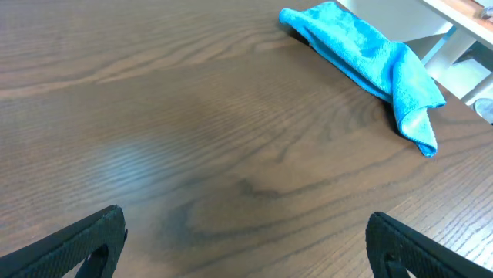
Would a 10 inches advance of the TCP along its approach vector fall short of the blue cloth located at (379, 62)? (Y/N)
Y
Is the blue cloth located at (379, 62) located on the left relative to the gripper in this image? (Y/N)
N
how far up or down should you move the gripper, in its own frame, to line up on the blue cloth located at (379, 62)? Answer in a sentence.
The up/down offset of the blue cloth located at (379, 62) from the tool axis, in the gripper's own frame, is 0.8 inches up.
